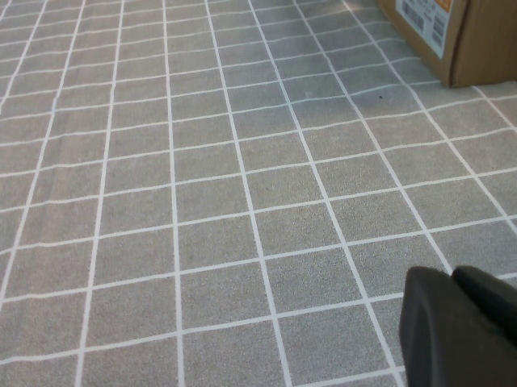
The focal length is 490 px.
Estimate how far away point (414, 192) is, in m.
0.307
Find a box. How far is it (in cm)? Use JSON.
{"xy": [464, 38], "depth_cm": 35.8}
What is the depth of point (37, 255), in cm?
29.1
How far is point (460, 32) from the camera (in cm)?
35.6
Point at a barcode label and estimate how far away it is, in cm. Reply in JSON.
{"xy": [439, 26], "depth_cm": 37.9}
